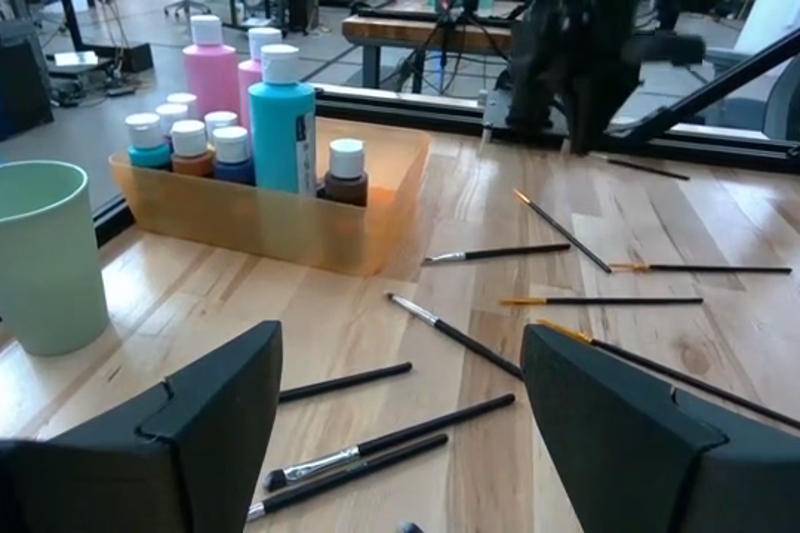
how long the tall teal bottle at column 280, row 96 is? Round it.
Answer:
~0.10 m
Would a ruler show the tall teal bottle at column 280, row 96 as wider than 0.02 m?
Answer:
yes
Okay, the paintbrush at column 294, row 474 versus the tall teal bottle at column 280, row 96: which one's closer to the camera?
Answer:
the paintbrush
